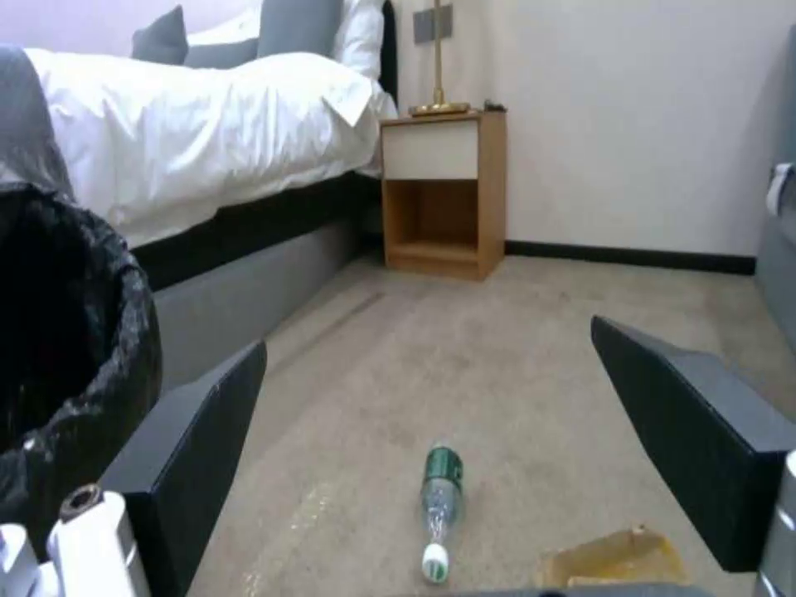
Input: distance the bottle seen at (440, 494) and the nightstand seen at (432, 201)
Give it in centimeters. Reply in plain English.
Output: As the crow flies, the bottle seen at (440, 494) to the nightstand seen at (432, 201) is 134.1 cm.
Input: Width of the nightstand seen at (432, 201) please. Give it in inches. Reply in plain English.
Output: The span of the nightstand seen at (432, 201) from edge to edge is 18.9 in.
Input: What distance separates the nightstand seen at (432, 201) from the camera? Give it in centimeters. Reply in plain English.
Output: The nightstand seen at (432, 201) lies at roughly 179.3 cm from the camera.
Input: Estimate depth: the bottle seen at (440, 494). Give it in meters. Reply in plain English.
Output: From where the picture was taken, the bottle seen at (440, 494) is about 0.556 m away.
